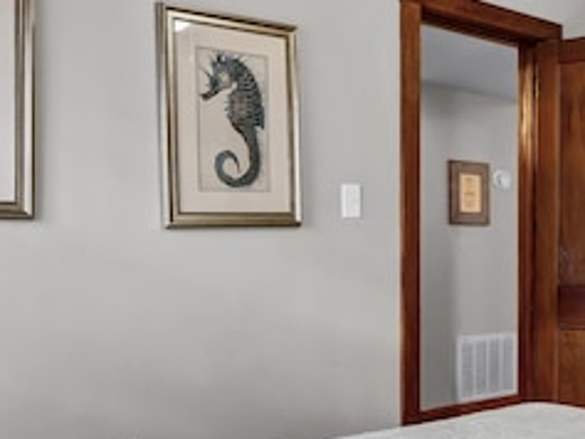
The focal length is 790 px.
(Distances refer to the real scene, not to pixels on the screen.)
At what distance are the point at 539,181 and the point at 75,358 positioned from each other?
7.75 ft

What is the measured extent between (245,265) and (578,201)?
1.75 meters

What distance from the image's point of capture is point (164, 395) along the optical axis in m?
2.60

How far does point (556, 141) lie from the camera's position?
3.72m

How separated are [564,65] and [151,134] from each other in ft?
6.89

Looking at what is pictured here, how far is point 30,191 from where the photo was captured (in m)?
2.42

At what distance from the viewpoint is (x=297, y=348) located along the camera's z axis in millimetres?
2868

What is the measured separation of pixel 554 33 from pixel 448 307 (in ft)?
6.78

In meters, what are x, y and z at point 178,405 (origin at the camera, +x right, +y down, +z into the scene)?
(-0.35, 0.60, 2.62)

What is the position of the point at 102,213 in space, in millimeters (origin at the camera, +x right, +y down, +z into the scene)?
(-552, -12, 2541)

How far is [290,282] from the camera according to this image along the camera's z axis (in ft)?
9.43

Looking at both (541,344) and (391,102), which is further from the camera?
(541,344)

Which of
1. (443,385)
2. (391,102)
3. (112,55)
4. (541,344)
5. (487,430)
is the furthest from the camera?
(443,385)

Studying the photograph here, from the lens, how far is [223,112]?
2.77 metres

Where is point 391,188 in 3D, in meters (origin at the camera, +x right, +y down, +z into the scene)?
(0.40, -0.12, 3.13)

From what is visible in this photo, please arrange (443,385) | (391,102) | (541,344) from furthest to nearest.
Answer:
(443,385) > (541,344) > (391,102)

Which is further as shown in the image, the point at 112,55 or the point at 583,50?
the point at 583,50

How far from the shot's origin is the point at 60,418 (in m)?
2.44

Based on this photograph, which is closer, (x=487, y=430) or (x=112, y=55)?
(x=487, y=430)

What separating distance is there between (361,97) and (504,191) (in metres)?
2.71

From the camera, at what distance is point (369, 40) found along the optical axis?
3121 millimetres

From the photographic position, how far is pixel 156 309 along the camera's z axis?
8.55 ft

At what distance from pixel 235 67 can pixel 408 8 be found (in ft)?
2.83
